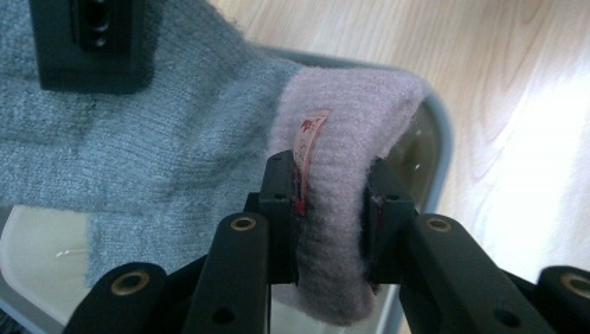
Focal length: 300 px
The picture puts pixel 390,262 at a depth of 7.9 centimetres.
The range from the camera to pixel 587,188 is 18.1 centimetres.
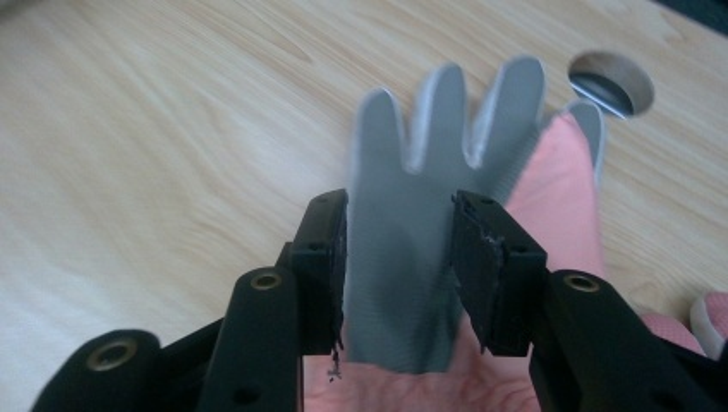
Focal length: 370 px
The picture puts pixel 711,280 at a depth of 17.1 centimetres.
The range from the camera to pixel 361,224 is 12.8 centimetres.
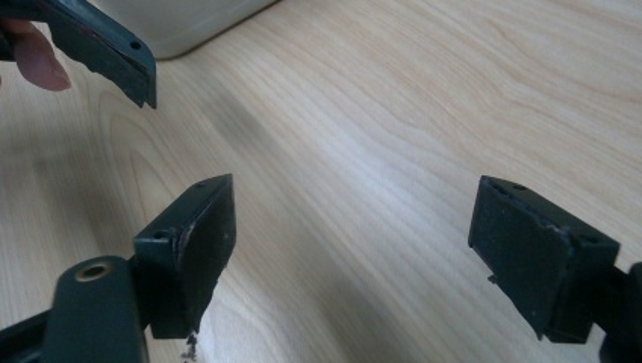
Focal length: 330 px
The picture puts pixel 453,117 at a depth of 17.3 centimetres.
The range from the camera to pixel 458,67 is 19.2 centimetres.
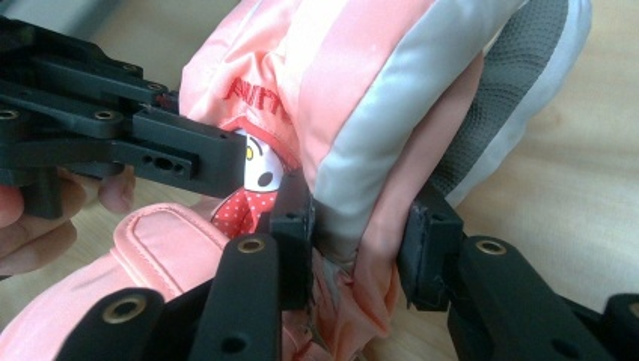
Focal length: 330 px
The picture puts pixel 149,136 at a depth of 8.7 centimetres.
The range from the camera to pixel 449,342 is 13.2 centimetres.
